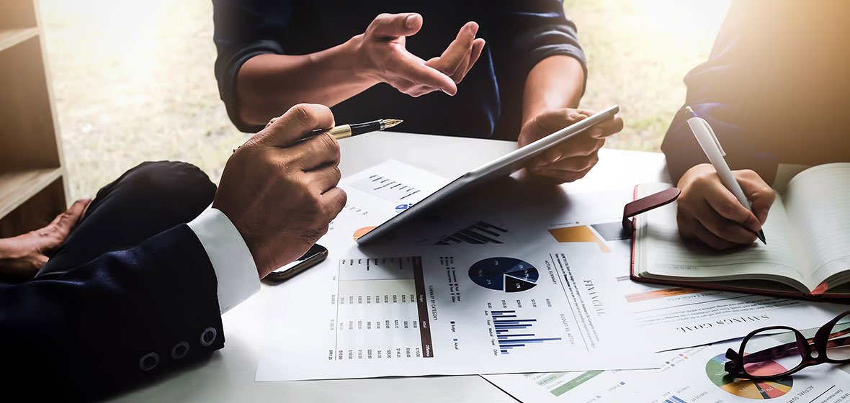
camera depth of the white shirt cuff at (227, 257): 63.8 cm
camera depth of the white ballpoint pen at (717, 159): 77.0 cm
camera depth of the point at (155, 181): 81.8 cm
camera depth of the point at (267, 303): 67.8 cm
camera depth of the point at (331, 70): 97.9 cm
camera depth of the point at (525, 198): 85.0 cm
